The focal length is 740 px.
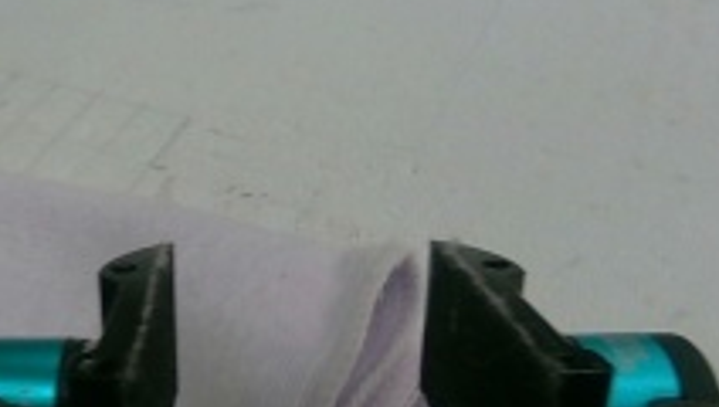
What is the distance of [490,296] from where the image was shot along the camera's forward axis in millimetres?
90

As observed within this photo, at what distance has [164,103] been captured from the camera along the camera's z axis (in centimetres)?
25.0

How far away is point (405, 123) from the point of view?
0.239 metres

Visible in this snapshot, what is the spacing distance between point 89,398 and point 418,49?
21.5cm

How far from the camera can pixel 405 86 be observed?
251 mm

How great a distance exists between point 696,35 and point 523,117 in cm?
6.9

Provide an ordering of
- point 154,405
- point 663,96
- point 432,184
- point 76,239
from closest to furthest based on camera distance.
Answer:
1. point 154,405
2. point 76,239
3. point 432,184
4. point 663,96

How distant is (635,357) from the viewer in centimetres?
8.3

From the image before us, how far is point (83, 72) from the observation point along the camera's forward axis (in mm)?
264

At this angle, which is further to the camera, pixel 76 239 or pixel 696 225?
pixel 696 225

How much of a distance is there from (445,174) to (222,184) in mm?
66

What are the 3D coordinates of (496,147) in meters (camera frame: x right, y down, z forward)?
(0.039, -0.016, 0.231)

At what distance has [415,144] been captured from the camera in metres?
0.232

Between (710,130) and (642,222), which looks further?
(710,130)

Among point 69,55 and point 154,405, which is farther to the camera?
point 69,55

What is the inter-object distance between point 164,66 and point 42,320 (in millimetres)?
128

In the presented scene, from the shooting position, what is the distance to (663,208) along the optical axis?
213mm

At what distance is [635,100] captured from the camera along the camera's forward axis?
245mm

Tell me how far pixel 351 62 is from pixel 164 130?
6.8 centimetres

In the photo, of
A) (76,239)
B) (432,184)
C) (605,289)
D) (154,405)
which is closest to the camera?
(154,405)

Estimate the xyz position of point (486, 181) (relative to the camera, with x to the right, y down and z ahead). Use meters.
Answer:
(0.035, -0.006, 0.221)

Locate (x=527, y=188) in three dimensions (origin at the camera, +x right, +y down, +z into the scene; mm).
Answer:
(46, -4, 219)

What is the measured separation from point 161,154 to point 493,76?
0.110 meters
